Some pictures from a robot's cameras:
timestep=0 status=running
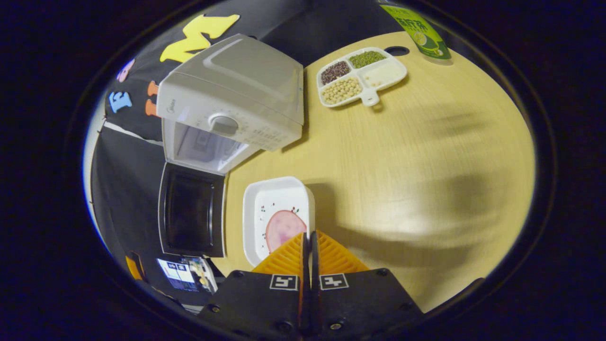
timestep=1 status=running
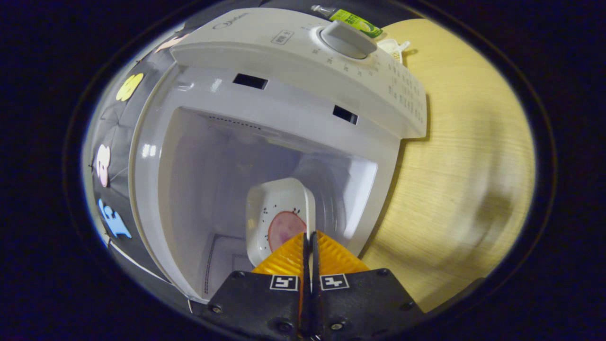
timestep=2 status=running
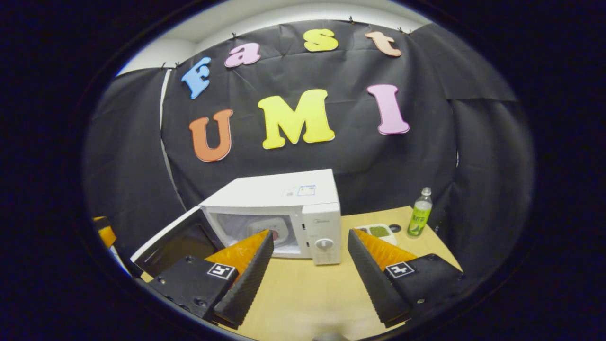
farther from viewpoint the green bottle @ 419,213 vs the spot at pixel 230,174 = The spot at pixel 230,174
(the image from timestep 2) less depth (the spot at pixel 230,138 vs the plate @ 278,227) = The plate @ 278,227
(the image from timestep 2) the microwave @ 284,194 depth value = 40.8 centimetres
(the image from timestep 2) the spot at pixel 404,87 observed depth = 50.4 centimetres
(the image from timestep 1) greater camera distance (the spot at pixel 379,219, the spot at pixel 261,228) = The spot at pixel 261,228
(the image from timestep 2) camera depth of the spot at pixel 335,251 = 35.2 centimetres
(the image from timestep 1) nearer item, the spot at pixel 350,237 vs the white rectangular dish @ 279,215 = The spot at pixel 350,237
